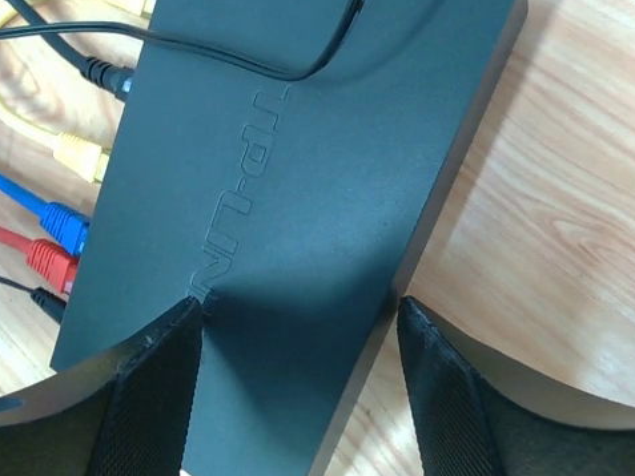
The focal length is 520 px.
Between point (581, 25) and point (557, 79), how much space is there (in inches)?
0.55

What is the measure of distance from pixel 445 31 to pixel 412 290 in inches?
2.79

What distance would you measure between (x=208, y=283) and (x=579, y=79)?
11.3 centimetres

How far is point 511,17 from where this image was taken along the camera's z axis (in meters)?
0.12

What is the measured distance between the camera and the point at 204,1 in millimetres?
145

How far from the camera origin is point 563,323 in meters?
0.14

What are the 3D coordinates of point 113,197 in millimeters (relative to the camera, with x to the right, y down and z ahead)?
(-65, -13, 162)

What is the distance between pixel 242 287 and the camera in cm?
14.4

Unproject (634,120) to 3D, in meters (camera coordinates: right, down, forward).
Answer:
(0.078, -0.029, 0.127)

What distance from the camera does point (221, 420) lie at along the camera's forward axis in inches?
5.88

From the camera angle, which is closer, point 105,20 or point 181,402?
point 181,402

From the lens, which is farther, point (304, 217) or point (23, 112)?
point (23, 112)

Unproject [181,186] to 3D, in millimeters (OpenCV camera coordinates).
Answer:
(-40, -15, 151)

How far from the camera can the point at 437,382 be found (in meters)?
0.11

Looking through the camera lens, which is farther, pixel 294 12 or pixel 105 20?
pixel 105 20

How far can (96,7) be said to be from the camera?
0.642ft

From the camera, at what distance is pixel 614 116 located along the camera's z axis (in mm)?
129

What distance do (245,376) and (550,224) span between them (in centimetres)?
9.3

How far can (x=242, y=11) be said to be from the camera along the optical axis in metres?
0.14

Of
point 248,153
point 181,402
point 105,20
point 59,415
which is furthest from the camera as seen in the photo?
point 105,20

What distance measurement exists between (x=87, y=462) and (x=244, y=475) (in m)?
0.09

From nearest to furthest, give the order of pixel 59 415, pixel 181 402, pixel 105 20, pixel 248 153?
pixel 59 415 < pixel 181 402 < pixel 248 153 < pixel 105 20

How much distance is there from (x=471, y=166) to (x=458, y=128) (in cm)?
2.6
